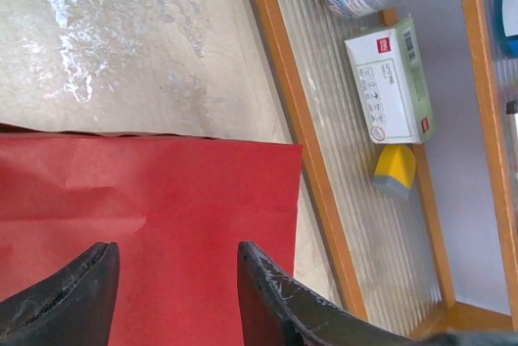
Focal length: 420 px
[request] Which side edge, left or right, would the white box at pixel (383, 51) leave the frame through if it took the shortest horizontal path out?
(A) left
(B) right
[reply] B
[request] Which half of the photo should I crop off to remove the white box at pixel (383, 51), left or right?
(A) left
(B) right
[reply] B
[request] The red paper at pixel (11, 198) would linger in the frame longest under a pan in which direction, left or right?
(A) right
(B) left
[reply] B
